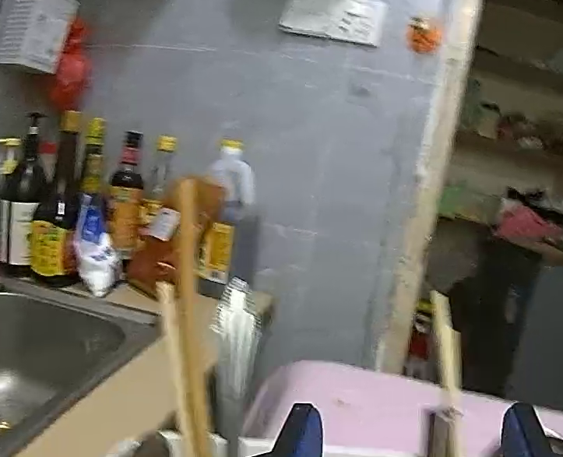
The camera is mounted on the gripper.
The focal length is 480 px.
Is point column 443, row 233 less than 330 centimeters out from the lens? (yes/no)
Yes.
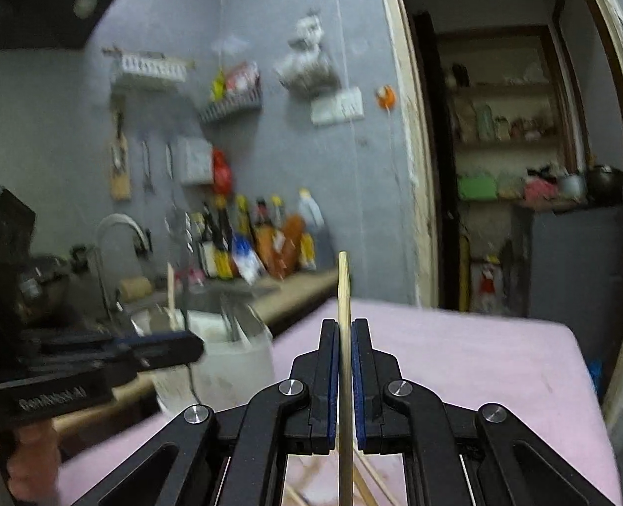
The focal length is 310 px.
Is point column 283, row 301 less than 170 centimeters out from the lens? (yes/no)
Yes.
